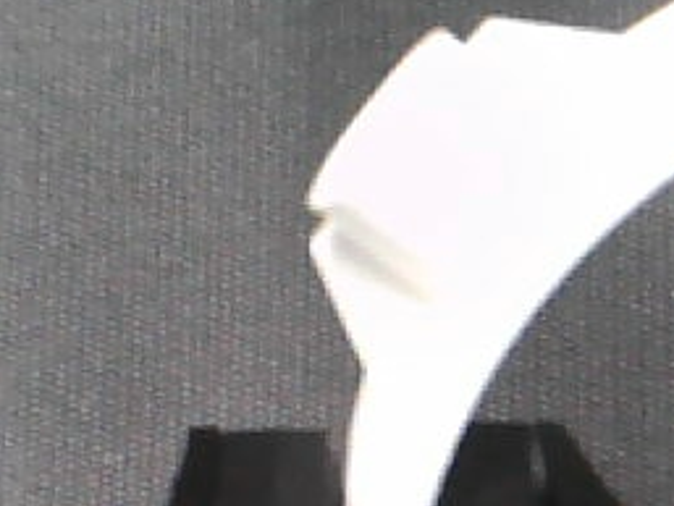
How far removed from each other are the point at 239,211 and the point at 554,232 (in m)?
0.148

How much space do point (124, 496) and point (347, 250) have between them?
0.142 m

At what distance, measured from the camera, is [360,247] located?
10.6cm

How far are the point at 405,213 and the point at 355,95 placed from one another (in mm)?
137

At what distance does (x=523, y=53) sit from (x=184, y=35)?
5.72 inches

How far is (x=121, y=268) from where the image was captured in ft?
0.786

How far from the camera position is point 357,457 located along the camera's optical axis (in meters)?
0.104

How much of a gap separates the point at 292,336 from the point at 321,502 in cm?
13.0

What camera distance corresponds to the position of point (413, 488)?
100 millimetres

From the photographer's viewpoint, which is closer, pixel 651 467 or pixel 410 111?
pixel 410 111

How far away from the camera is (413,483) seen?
0.328ft

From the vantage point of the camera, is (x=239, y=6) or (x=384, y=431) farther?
(x=239, y=6)

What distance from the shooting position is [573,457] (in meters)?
0.110

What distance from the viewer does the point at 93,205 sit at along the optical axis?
0.241 m

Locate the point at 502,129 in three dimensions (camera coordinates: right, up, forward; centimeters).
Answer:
(1.3, 1.0, 10.0)

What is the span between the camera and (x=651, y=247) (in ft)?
0.753

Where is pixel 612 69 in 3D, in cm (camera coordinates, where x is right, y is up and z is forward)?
(2.1, 1.4, 9.7)

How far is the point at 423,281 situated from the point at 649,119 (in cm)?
2.1

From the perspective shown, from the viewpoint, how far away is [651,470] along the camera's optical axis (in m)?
0.230

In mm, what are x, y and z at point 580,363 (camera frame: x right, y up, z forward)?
(43, -20, 231)
